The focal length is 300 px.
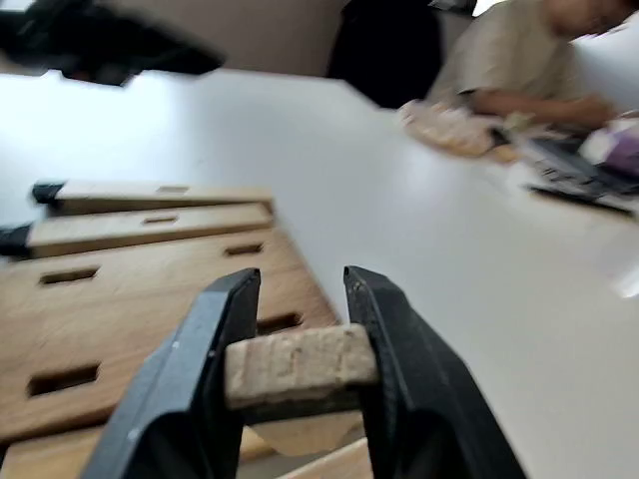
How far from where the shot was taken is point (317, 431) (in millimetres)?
79

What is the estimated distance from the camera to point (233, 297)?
0.075 m

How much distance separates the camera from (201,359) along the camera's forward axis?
0.193 ft

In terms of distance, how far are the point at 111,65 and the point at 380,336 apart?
29.3cm

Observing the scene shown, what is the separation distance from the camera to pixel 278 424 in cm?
7.2

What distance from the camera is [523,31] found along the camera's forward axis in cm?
89.7

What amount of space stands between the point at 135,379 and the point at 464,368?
0.062 metres

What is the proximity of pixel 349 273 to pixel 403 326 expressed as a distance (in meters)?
0.036

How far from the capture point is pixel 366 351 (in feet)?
0.209

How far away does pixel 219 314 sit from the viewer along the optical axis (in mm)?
69

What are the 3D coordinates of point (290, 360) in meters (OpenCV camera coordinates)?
(-0.005, 0.021, 0.063)

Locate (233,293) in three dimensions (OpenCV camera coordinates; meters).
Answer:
(-0.020, 0.009, 0.076)

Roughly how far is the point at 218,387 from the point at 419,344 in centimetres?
4.1

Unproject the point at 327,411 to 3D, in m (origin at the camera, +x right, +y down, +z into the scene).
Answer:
(0.003, 0.034, 0.067)

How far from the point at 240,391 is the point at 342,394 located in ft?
0.068

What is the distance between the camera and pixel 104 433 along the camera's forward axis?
5.3 cm

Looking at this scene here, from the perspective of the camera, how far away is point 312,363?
6.2 centimetres
